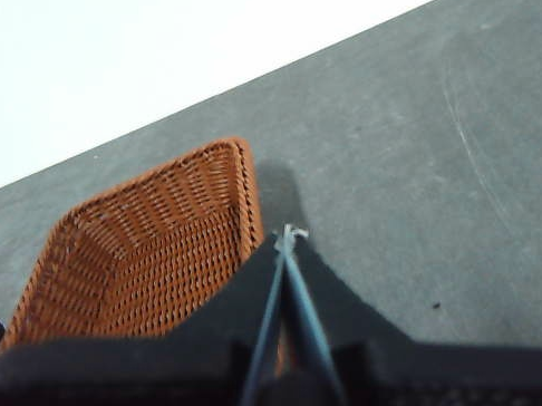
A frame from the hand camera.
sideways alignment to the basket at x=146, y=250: 129 millimeters to the left
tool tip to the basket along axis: 276 millimeters
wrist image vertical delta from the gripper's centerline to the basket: 180 millimeters down
